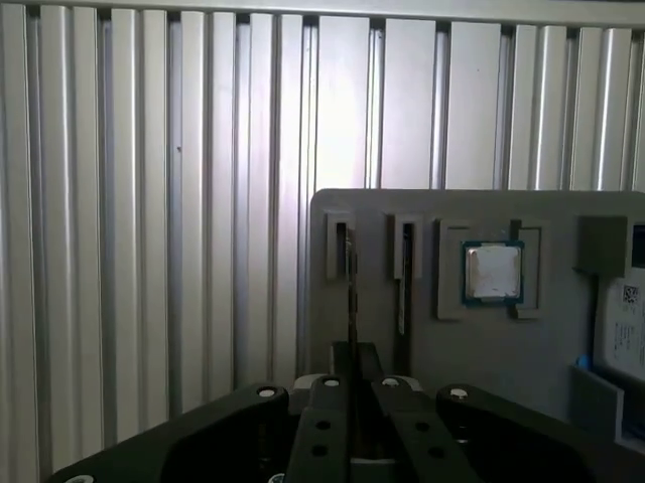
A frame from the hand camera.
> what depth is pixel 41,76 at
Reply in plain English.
It's 22.6 cm away.
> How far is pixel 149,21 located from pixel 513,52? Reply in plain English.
I get 21.2 cm.
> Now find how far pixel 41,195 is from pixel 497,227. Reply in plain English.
About 26.6 cm.
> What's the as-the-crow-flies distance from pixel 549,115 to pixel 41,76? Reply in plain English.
Somewhere around 29.8 cm.
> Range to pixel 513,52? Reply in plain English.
That's 23.3 cm.
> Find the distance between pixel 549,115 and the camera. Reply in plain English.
Pixel 549,115 sits about 23.5 cm away.
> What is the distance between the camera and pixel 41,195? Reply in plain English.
Estimated at 23.1 cm.
